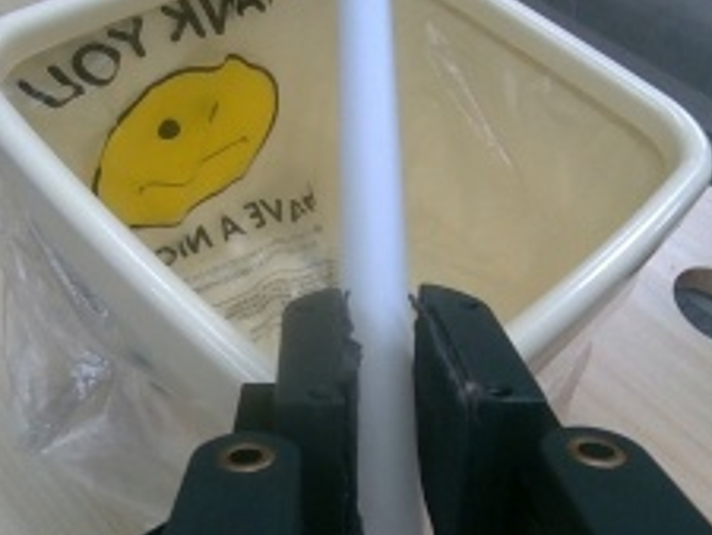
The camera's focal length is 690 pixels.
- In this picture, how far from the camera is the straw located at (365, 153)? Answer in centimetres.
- 12.7 centimetres
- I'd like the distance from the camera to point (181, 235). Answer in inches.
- 11.4 inches
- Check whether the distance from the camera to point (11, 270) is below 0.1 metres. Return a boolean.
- False
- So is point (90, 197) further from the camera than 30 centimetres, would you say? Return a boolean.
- False
